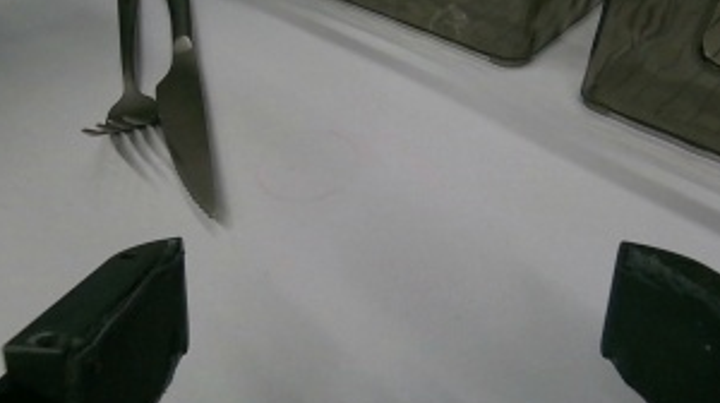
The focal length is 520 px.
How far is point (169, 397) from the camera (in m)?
0.143
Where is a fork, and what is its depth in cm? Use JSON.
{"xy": [133, 113], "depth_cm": 22.7}
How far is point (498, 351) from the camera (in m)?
0.141
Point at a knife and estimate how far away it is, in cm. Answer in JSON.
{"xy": [178, 89], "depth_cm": 23.4}
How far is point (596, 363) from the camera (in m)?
0.136
